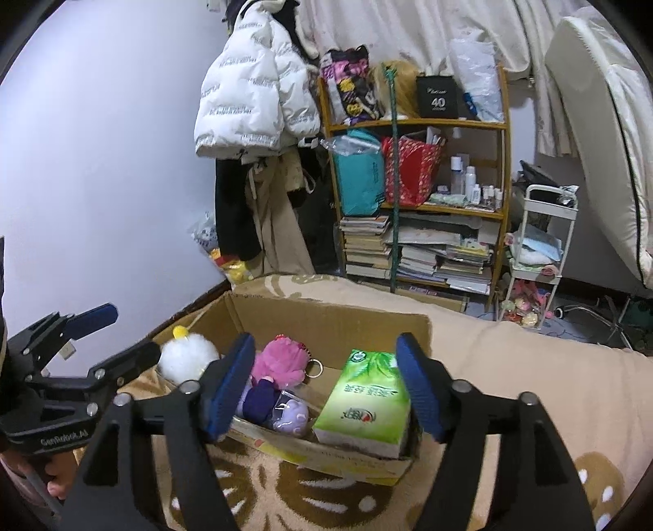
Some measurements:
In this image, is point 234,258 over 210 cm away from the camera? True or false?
false
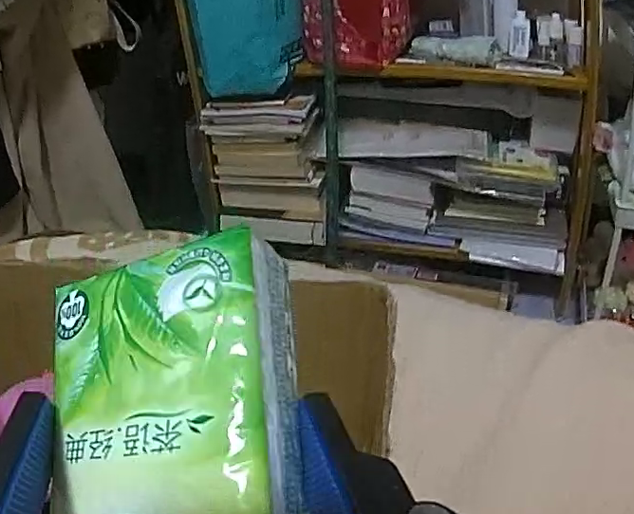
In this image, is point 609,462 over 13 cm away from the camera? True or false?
true
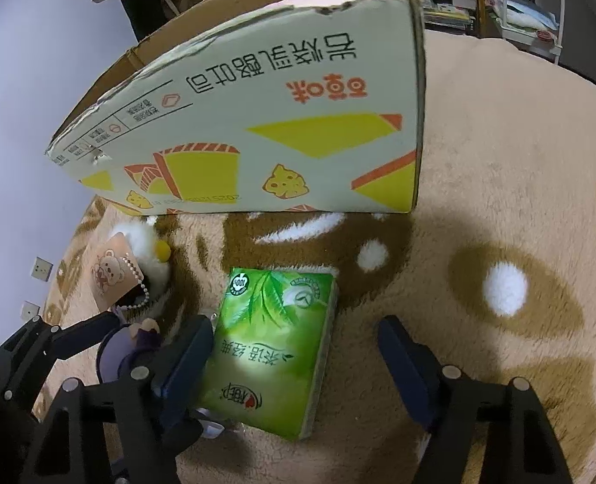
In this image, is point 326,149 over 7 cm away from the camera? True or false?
true
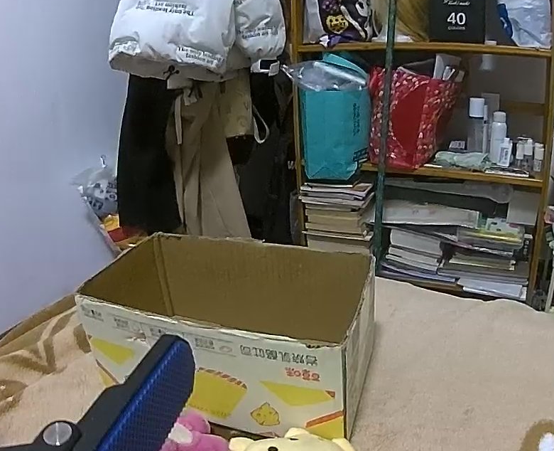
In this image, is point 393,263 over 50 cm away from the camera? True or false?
true
